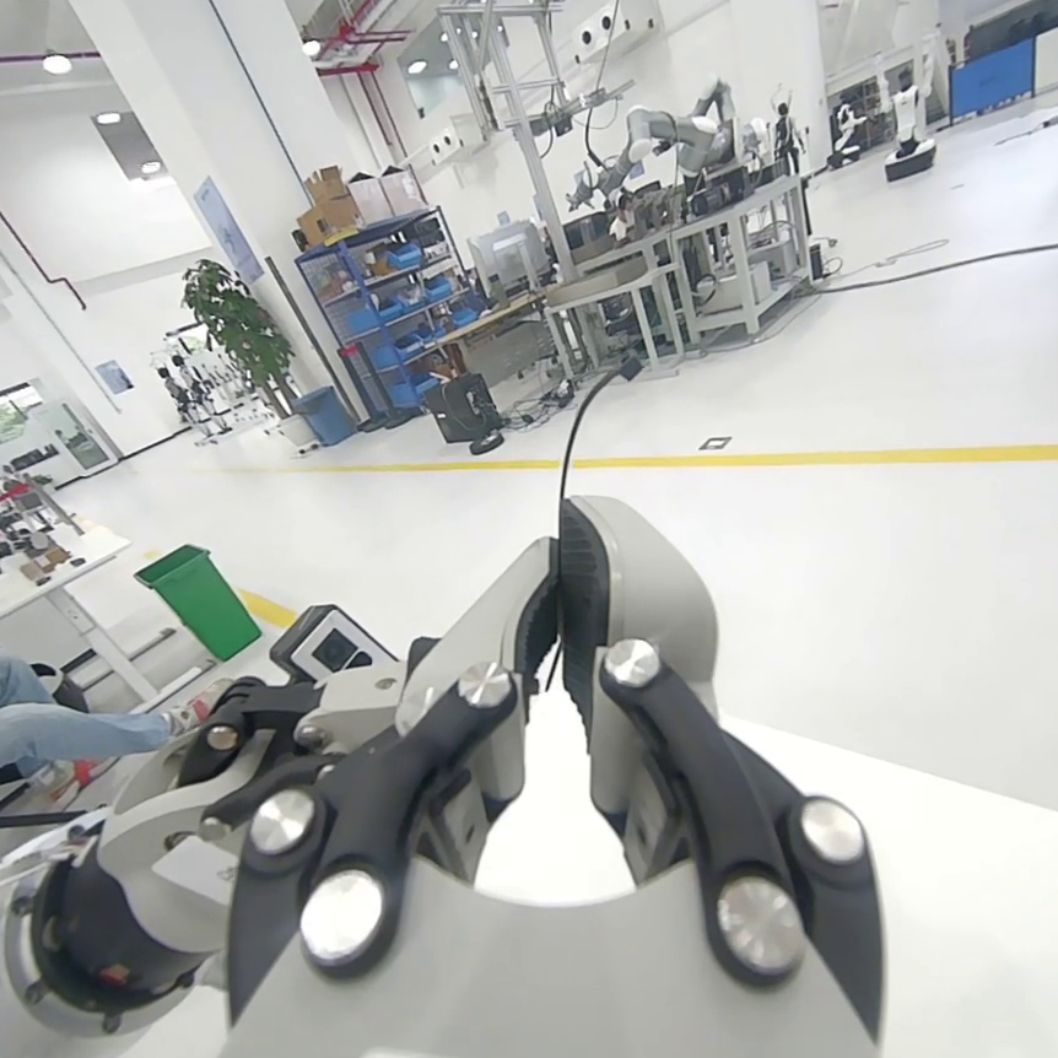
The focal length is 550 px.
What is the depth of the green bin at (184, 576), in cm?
239.8
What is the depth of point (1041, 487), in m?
1.512
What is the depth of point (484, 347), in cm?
404.8
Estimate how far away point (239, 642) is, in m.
2.526
